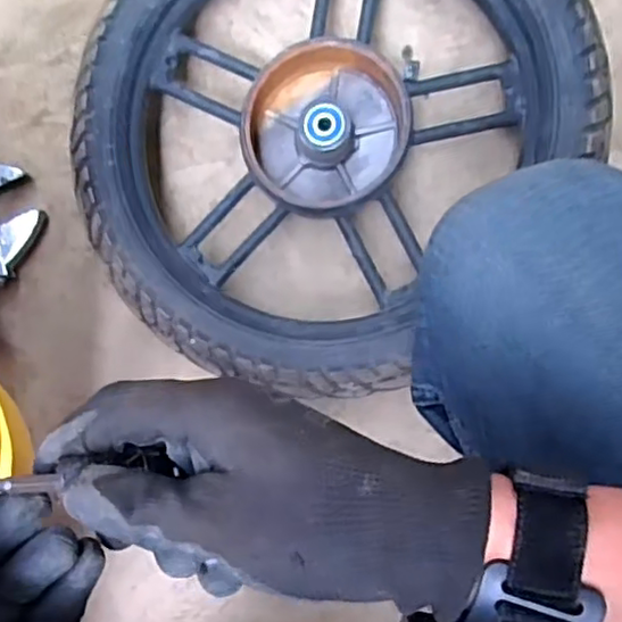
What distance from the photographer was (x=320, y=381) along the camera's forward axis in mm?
530

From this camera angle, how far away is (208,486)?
0.768 ft

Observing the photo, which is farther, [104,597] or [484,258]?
[104,597]

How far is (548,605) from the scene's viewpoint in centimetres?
21.7

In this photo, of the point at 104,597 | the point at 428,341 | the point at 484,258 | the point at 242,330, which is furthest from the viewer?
the point at 104,597

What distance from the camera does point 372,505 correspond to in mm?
224

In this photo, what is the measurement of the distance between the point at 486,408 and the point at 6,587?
216 mm

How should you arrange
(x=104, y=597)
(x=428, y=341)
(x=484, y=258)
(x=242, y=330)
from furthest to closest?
(x=104, y=597) > (x=242, y=330) > (x=428, y=341) > (x=484, y=258)

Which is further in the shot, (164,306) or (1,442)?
(164,306)

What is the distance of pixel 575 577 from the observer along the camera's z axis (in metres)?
0.217

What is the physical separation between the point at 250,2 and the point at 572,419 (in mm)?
466

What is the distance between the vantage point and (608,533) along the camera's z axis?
22.0 cm

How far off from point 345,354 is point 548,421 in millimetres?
242

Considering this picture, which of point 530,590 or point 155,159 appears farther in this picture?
point 155,159

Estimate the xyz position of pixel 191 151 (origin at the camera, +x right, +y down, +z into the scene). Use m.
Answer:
(-0.103, -0.131, 0.624)

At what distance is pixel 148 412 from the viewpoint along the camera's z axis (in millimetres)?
250

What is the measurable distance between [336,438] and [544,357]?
10.7 centimetres

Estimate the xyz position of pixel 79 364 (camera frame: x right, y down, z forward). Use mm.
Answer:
(-206, 48, 619)

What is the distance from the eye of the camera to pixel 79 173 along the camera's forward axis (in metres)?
0.549

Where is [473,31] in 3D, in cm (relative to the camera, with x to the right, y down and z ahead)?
(12.3, -21.6, 62.4)

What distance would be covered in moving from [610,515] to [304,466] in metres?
0.092

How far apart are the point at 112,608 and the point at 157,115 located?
42.7 centimetres

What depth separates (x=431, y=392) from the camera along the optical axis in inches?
14.59
